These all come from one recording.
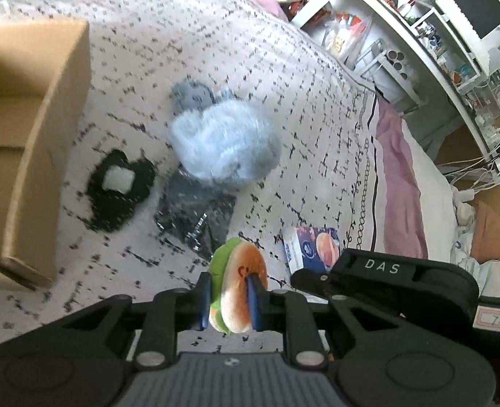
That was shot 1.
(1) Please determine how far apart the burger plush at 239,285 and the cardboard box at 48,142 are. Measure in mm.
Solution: 141 millimetres
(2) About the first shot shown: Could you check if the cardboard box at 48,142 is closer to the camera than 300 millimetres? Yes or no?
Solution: Yes
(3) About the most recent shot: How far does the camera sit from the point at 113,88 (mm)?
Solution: 248 millimetres
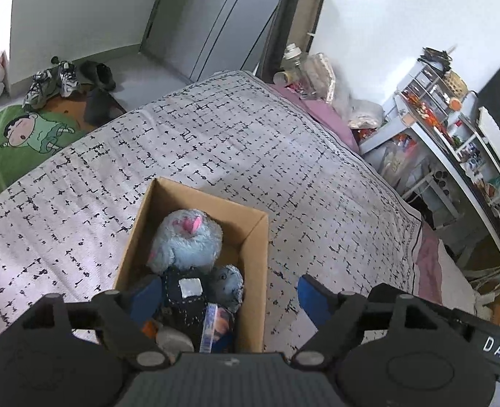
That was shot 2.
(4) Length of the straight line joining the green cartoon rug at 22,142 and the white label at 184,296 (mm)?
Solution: 995 millimetres
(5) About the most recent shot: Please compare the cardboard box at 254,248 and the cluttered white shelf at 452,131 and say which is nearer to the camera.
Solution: The cardboard box
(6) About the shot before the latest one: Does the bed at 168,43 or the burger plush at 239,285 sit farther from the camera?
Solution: The bed
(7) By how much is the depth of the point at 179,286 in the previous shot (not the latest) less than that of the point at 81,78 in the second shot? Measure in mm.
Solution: 864 millimetres
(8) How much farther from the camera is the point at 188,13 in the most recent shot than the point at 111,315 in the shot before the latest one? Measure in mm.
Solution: 1149 millimetres
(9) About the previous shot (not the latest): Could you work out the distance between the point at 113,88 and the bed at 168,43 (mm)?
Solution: 128 millimetres
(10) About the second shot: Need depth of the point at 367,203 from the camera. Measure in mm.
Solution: 666 millimetres
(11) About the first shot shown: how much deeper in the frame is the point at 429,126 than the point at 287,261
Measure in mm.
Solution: 848 millimetres
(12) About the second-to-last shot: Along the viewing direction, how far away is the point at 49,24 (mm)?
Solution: 137 millimetres
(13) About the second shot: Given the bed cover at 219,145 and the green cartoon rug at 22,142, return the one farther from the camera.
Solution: The green cartoon rug
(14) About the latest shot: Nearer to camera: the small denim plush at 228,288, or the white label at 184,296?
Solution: The white label
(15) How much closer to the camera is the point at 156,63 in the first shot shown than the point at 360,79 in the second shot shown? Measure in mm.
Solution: 786 millimetres
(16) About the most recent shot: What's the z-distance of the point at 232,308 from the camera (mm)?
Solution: 313 millimetres
